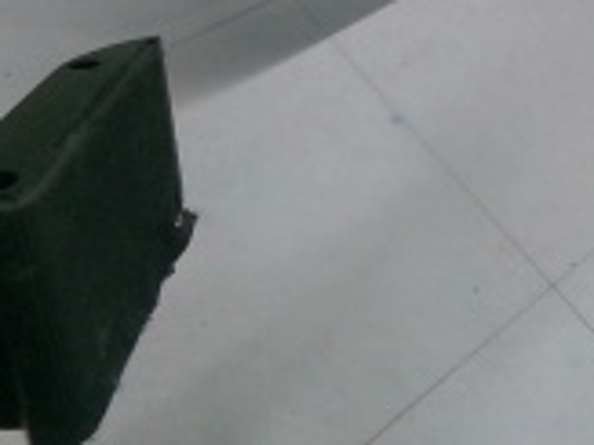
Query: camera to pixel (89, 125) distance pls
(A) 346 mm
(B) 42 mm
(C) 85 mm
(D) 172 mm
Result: C
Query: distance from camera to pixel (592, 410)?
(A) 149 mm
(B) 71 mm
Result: A
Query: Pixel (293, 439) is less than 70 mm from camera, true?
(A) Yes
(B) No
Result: B
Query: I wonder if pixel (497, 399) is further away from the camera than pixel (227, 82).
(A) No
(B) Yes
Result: A
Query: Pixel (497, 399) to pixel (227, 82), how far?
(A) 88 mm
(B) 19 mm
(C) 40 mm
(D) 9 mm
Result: A
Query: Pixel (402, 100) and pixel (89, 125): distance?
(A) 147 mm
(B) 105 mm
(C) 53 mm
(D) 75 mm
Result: B
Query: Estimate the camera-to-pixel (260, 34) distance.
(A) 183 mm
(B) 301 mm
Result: A
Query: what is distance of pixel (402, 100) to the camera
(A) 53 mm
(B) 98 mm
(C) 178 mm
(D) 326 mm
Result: C
